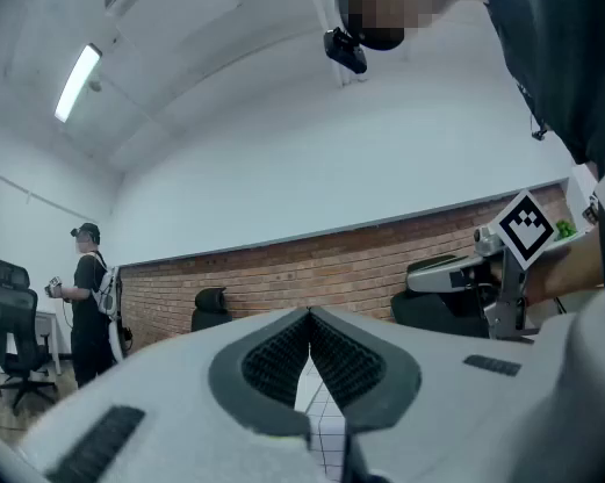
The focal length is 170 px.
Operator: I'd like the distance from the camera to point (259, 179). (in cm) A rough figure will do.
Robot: about 123 cm
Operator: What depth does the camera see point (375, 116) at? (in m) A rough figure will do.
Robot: about 1.07 m
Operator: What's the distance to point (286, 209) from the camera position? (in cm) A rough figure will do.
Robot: about 111 cm
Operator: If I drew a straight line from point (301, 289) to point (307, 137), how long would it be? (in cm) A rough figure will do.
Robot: about 111 cm
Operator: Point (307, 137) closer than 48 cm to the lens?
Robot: no
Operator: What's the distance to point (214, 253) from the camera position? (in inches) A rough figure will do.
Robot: about 55 in
